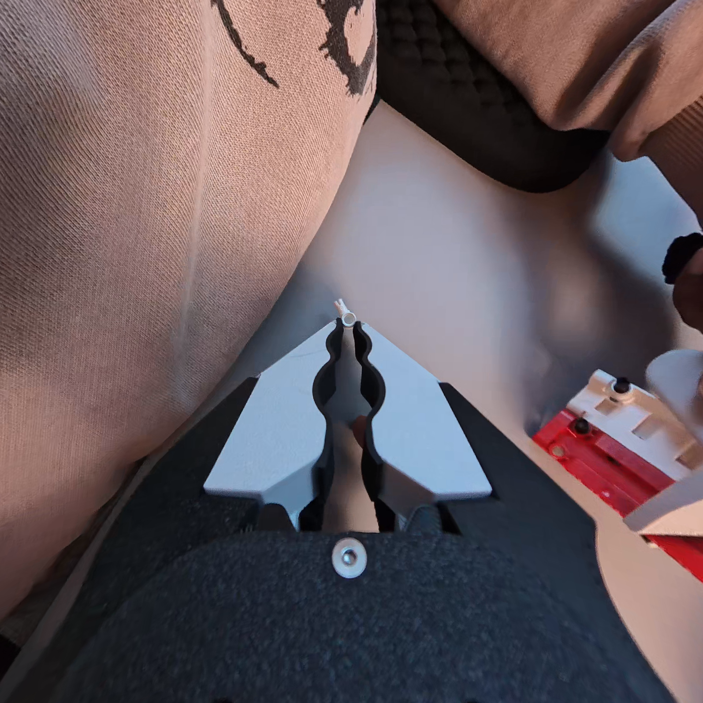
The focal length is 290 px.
[request] Guess how far point (x=30, y=151) is from the lens. Tell me briefly.
[reply] Estimated at 5.8 cm.
[request] Quick one: depth of the grey counter at (x=438, y=266)? Tell me briefly.
[reply] Approximately 17.1 cm.
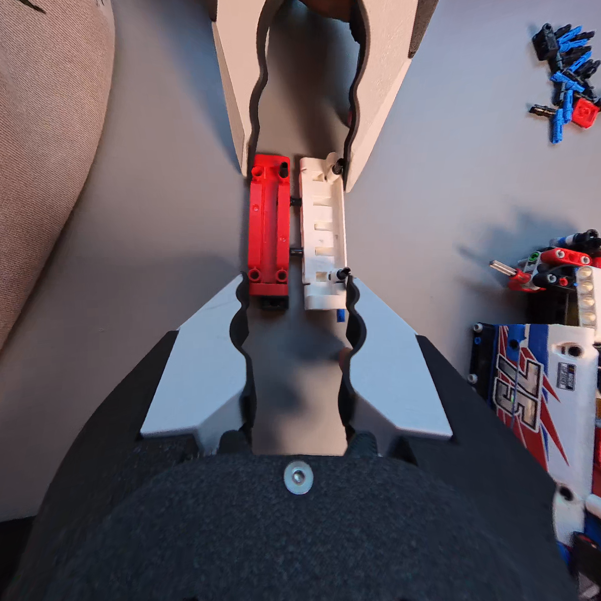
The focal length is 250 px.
[request] Guess how far the white panel at (x=323, y=234) is from the lens. Tell me briefly.
[reply] Estimated at 15.8 cm.
[request] Quick one: depth of the red panel at (x=268, y=227)? Tell me briefly.
[reply] Approximately 15.5 cm.
